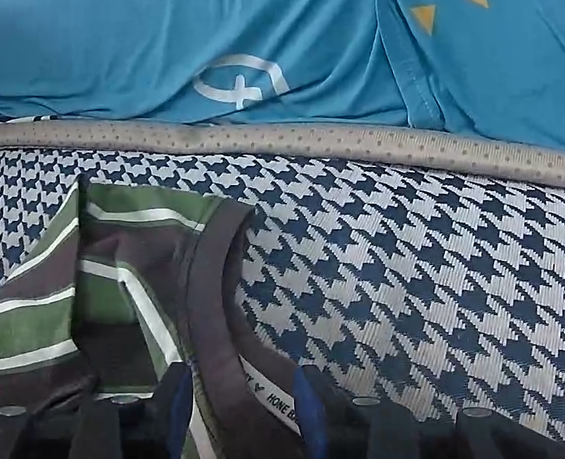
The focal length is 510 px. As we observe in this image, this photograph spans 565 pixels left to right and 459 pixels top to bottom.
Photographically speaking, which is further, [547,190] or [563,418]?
[547,190]

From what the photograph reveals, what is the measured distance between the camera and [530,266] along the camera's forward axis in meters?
0.230

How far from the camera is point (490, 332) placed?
20.9 centimetres

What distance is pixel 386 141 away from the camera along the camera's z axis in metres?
0.309

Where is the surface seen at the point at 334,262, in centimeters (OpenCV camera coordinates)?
(2.6, 1.6, 25.4)

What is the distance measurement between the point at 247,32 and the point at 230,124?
0.071 meters

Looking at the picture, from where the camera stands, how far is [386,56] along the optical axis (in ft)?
0.999

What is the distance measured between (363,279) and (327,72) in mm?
152

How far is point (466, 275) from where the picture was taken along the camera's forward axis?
0.768 ft

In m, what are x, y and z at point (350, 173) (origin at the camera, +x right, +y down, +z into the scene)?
(0.042, -0.034, 0.310)

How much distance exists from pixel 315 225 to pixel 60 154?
0.790 feet

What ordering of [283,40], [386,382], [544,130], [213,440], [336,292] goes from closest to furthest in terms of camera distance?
[213,440] < [386,382] < [336,292] < [544,130] < [283,40]

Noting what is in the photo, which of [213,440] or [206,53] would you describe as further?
[206,53]

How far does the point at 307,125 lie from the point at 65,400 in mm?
226

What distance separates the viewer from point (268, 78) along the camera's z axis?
0.343 meters

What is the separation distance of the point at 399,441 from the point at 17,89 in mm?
497

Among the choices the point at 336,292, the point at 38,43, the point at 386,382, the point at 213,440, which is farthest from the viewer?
the point at 38,43

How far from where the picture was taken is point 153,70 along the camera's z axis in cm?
38.0

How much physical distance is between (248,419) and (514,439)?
0.106 meters

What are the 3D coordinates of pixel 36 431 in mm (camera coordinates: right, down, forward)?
(-44, 36, 80)

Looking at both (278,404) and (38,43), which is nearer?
(278,404)

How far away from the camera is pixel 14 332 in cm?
22.7

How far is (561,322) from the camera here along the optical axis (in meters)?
0.205
